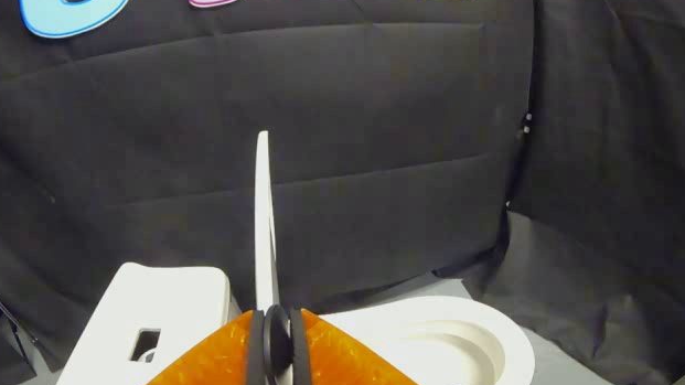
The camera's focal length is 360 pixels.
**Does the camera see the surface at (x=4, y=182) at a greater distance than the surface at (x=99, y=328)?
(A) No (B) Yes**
B

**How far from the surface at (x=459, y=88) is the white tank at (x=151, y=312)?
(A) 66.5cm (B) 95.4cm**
B

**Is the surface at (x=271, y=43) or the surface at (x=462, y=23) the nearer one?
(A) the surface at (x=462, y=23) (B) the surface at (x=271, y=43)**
B

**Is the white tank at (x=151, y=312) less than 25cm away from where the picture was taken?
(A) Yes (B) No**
B

